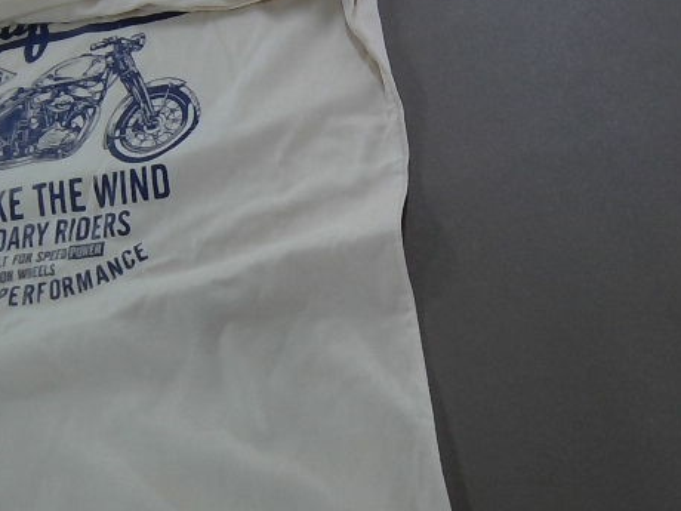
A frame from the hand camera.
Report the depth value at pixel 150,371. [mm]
309 mm.
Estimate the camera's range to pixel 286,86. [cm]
34.5 cm.
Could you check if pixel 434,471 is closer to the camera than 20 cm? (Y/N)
N.
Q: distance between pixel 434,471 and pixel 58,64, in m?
0.299 m.
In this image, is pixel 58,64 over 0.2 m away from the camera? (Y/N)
Y.
